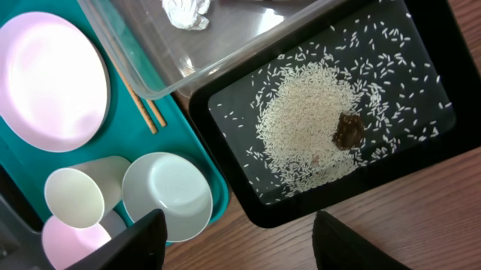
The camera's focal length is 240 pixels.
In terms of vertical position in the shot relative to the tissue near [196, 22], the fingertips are further down.
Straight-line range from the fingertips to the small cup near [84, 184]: 25.6 centimetres.
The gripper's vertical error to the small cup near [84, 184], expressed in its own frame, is 9.8 centimetres down.
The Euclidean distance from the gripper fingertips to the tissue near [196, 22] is 24.8 centimetres.
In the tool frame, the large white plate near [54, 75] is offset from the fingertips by 26.4 centimetres left, 0.5 centimetres up and 27.4 centimetres forward.
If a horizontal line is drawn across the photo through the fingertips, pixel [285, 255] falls below it.
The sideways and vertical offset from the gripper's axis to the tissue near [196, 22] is 4.9 centimetres left and 7.2 centimetres up.
